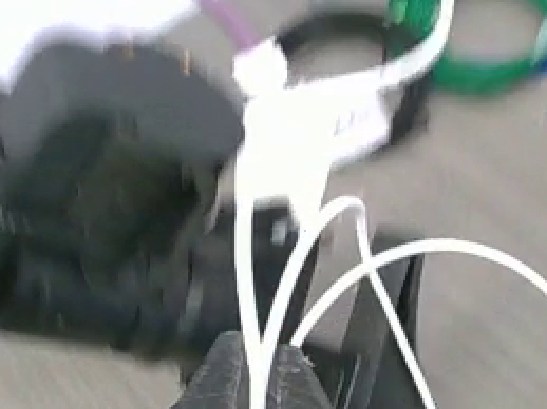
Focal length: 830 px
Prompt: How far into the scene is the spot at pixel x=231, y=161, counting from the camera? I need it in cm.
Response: 25.6 cm

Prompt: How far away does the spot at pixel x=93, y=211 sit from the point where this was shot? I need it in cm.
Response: 26.2 cm

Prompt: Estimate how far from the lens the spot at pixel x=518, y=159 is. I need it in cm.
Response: 56.9 cm

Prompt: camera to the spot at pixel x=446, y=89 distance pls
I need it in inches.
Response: 24.0 in

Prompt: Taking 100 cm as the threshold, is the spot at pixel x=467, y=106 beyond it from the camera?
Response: no

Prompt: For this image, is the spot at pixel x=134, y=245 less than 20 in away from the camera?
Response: yes

